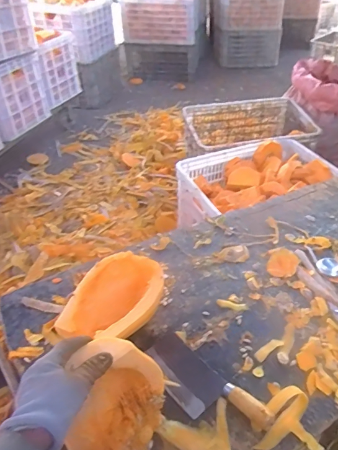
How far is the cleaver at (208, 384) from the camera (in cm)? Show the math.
Endpoints: (156, 340), (267, 429)
Physical span: about 25.3 cm
Apparent span = sqrt((267 - 156)^2 + (429 - 340)^2) = 142 px
Focal length: about 400 px
Depth = focal length * physical span / apparent span = 400 * 25.3 / 142 = 71.3 cm
